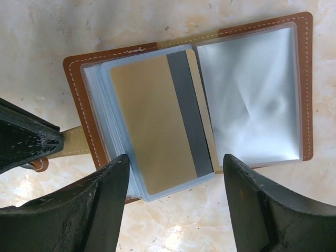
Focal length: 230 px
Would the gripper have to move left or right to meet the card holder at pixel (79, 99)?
left
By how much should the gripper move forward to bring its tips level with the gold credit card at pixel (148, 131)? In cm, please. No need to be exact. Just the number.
1
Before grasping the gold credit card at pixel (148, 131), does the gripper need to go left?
Yep
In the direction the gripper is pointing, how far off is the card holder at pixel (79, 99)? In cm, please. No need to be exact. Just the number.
2
